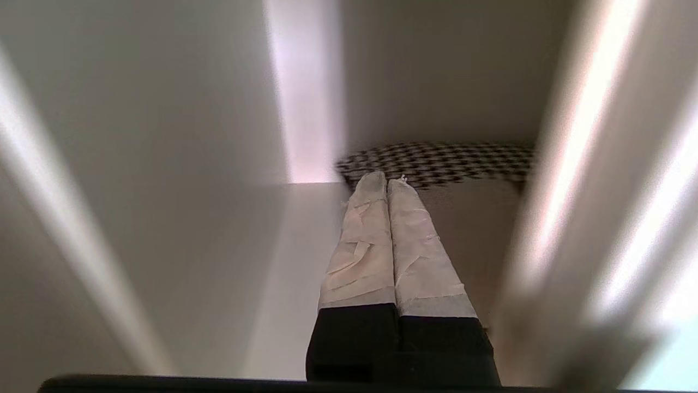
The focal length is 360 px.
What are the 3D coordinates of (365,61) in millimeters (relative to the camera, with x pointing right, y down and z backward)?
(27, -222, -567)

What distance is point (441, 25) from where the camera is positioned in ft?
1.760

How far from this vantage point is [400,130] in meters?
0.635

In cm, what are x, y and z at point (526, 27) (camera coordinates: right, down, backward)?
(26.8, -26.2, -53.4)

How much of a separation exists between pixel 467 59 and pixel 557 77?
0.153 meters

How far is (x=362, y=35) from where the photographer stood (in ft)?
1.783

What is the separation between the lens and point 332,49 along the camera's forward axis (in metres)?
0.554

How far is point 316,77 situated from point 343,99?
5.8cm

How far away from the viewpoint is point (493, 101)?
0.603 metres

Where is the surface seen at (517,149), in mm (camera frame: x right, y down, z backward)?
(296, -91, -622)

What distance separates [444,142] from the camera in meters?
0.643

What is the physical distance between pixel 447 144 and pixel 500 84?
12.9 centimetres

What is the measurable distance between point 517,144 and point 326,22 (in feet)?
1.271

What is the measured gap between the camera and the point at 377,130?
2.085 ft

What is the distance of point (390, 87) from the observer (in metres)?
0.592

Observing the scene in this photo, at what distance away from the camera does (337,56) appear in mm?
560

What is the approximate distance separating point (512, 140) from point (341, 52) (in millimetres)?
337

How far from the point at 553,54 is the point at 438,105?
7.39 inches
